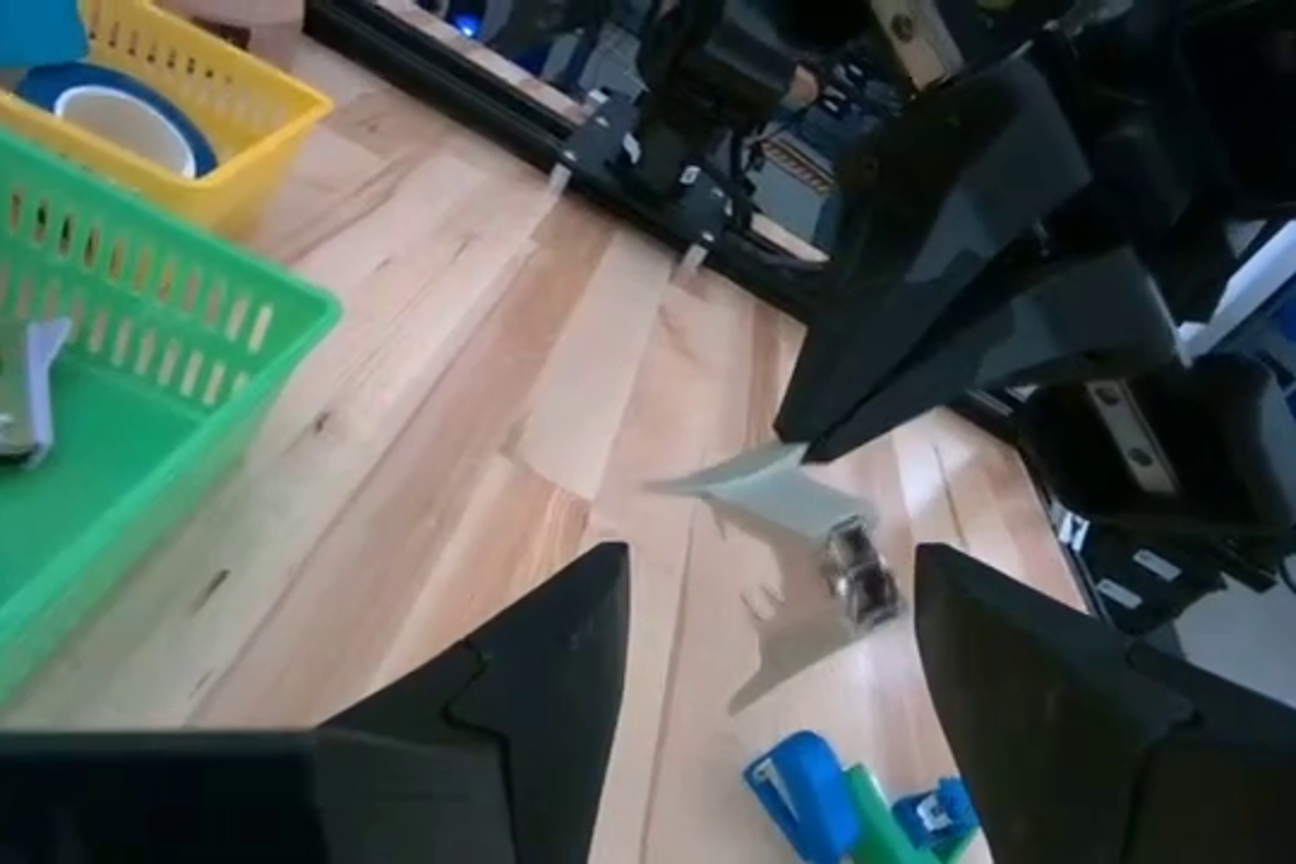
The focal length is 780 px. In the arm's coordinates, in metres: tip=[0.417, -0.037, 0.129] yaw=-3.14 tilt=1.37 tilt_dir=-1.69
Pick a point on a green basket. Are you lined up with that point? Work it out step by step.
Green basket: pixel (198, 322)
Going straight down, the gripper lands: below the image
Offset right in the image ≈ -0.131 m
Offset up in the image ≈ 0.133 m
Image right, in the arm's axes = (cos(yaw), sin(yaw)) = (cos(-3.14), sin(-3.14)) = (-1.000, -0.002)
Image up, in the arm's axes = (-sin(yaw), cos(yaw)) = (0.002, -1.000)
Move = offset right × image right + offset up × image up = -0.131 × (-1.000, -0.002) + 0.133 × (0.002, -1.000) = (0.131, -0.133) m
Goal = tip + move = (0.417, -0.037) + (0.131, -0.133) = (0.548, -0.170) m
Length of the move = √(0.131² + (-0.133)²) = 0.187 m
Lined up (within 0.02 m)? 0.187 ≥ 0.02, so no
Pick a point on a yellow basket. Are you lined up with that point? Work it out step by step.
Yellow basket: pixel (250, 106)
Going straight down, the gripper lands: below the image
Offset right in the image ≈ -0.182 m
Offset up in the image ≈ 0.263 m
Image right, in the arm's axes = (cos(yaw), sin(yaw)) = (cos(-3.14), sin(-3.14)) = (-1.000, -0.002)
Image up, in the arm's axes = (-sin(yaw), cos(yaw)) = (0.002, -1.000)
Move = offset right × image right + offset up × image up = -0.182 × (-1.000, -0.002) + 0.263 × (0.002, -1.000) = (0.183, -0.263) m
Goal = tip + move = (0.417, -0.037) + (0.183, -0.263) = (0.600, -0.300) m
Length of the move = √(0.183² + (-0.263)²) = 0.320 m
Lined up (within 0.02 m)? 0.320 ≥ 0.02, so no
